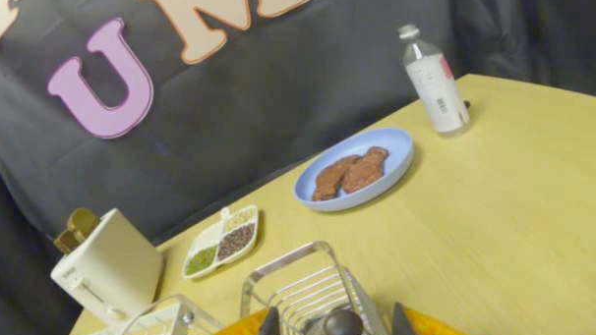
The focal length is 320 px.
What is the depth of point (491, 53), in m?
0.644
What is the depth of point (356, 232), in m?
0.360
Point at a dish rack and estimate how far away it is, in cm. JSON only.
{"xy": [304, 283], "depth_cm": 32.0}
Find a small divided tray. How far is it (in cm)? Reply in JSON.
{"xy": [221, 237], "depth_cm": 49.9}
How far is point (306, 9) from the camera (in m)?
0.607
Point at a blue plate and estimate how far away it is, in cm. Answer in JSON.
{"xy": [391, 139], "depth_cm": 48.9}
